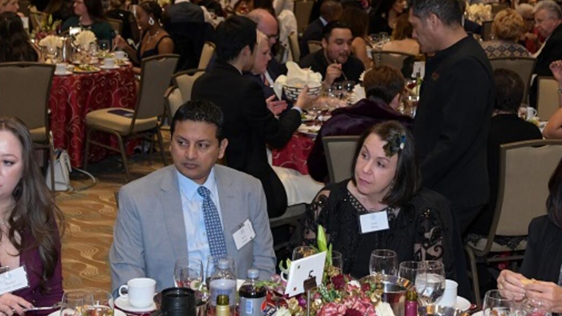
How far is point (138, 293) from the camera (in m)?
3.160
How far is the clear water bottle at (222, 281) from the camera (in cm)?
309.6
